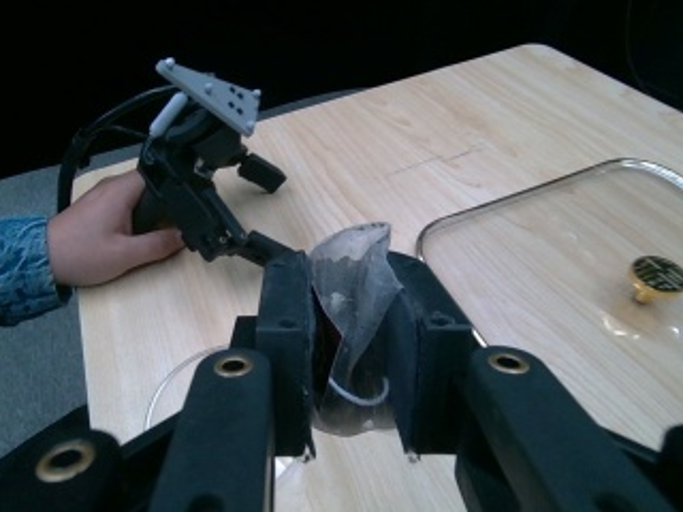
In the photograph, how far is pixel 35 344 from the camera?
106.9 cm

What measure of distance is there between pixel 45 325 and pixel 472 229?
1129mm

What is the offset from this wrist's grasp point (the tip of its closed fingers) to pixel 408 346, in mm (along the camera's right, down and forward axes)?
(12, 9, -33)

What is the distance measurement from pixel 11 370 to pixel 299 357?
124.7 cm

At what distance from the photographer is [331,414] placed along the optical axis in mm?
94

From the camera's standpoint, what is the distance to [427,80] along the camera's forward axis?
1.846 feet

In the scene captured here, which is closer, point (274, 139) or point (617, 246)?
point (617, 246)

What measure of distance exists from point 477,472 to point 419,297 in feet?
0.095

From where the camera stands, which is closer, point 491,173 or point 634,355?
point 634,355

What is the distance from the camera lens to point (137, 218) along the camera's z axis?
13.84 inches

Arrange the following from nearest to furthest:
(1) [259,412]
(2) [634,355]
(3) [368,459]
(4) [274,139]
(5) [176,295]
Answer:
(1) [259,412] < (3) [368,459] < (2) [634,355] < (5) [176,295] < (4) [274,139]

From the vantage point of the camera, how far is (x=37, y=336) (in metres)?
1.087

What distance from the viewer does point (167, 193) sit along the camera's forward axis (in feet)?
1.019

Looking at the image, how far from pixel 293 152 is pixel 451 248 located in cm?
19.4

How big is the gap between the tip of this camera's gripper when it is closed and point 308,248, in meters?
0.272

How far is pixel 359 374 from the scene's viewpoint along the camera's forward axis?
0.307 ft

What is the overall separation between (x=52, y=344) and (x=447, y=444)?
48.70 inches

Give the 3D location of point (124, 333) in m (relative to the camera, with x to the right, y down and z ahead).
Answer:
(-0.160, 0.057, 0.328)

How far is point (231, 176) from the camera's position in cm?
45.0

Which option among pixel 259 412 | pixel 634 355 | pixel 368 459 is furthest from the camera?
pixel 634 355

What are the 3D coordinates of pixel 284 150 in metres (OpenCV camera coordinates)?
(-0.059, -0.109, 0.476)

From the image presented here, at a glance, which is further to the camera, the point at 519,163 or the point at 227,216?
the point at 519,163

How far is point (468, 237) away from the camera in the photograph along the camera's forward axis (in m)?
0.385

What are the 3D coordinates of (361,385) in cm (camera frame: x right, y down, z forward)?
(0.4, 2.6, 9.4)

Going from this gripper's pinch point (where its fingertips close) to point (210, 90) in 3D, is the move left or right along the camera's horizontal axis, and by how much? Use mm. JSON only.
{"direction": "left", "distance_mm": 84}

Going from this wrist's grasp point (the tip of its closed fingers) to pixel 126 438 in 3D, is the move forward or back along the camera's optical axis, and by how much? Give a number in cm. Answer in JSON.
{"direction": "forward", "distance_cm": 16.4}
